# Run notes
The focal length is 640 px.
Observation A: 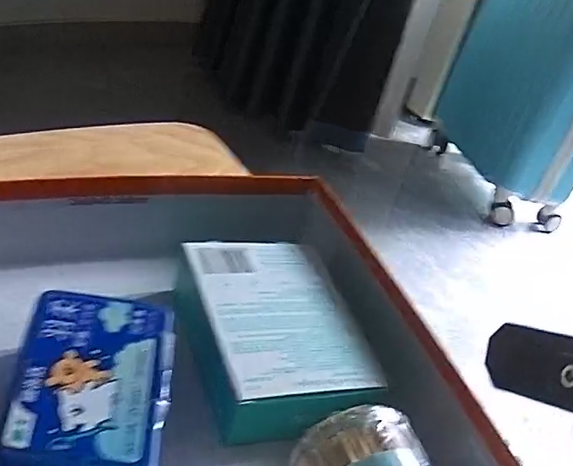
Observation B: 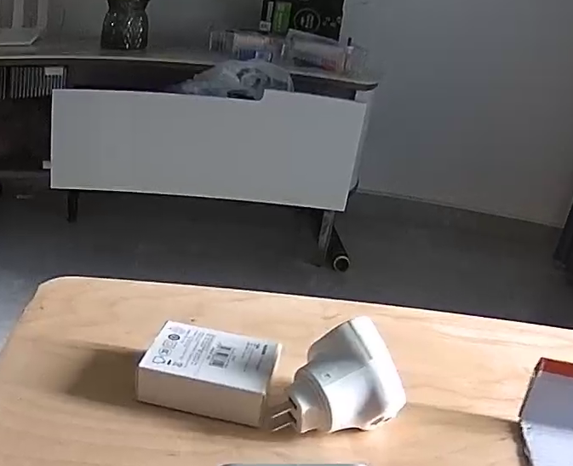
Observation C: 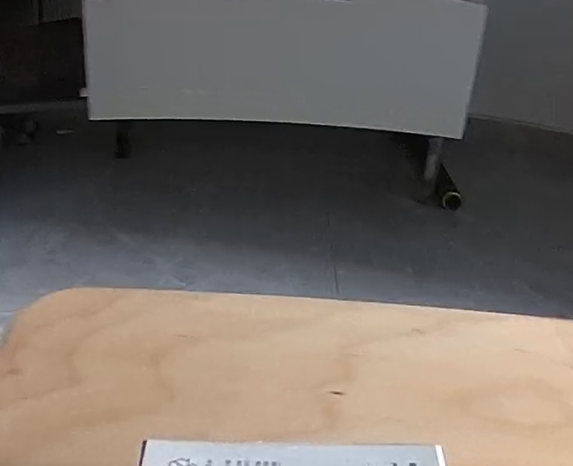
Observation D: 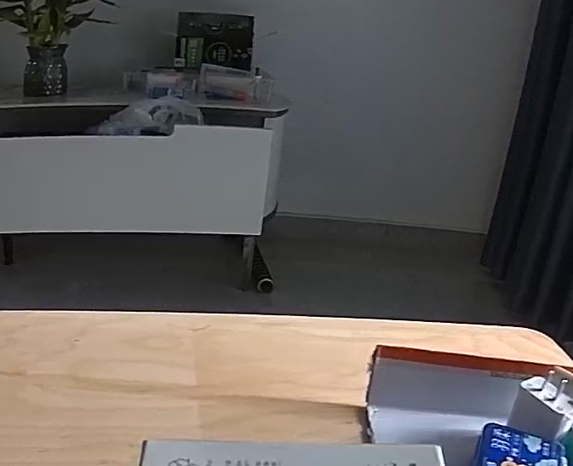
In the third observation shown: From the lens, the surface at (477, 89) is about 1382 mm away.
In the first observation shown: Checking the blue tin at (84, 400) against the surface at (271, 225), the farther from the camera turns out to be the surface at (271, 225).
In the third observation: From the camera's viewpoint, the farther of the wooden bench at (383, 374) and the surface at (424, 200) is the surface at (424, 200).
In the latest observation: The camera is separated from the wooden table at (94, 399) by 411 mm.
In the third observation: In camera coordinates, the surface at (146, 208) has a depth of 1095 mm.
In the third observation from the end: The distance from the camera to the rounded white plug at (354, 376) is 335 mm.
